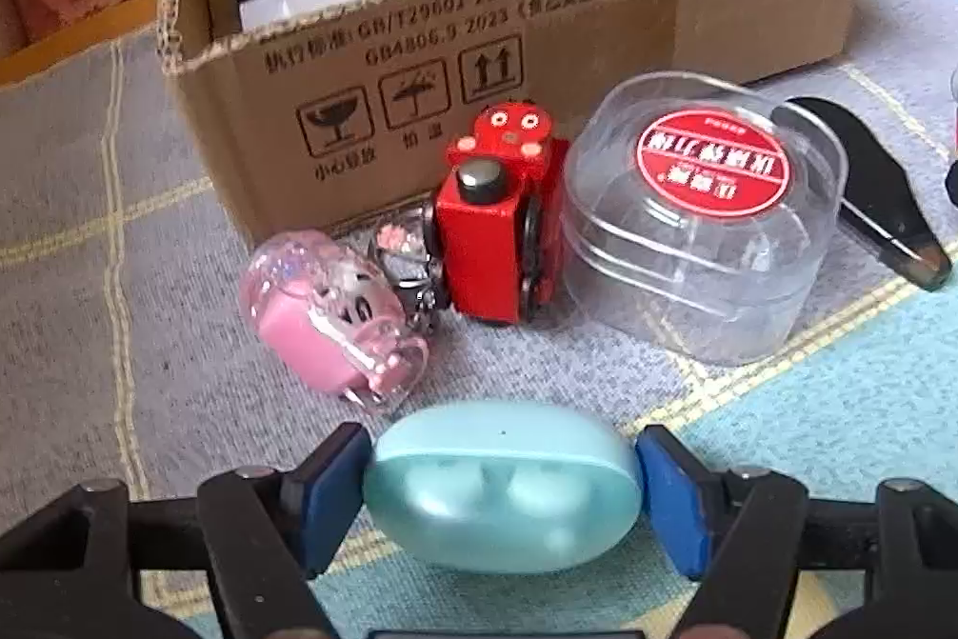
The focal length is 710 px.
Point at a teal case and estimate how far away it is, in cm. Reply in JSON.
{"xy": [505, 498], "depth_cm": 12.8}
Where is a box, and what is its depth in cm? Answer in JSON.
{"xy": [514, 49], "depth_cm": 20.1}
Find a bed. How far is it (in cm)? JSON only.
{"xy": [38, 202], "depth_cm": 24.4}
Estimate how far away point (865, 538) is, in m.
0.087
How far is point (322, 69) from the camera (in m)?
0.178
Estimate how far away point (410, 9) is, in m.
0.177
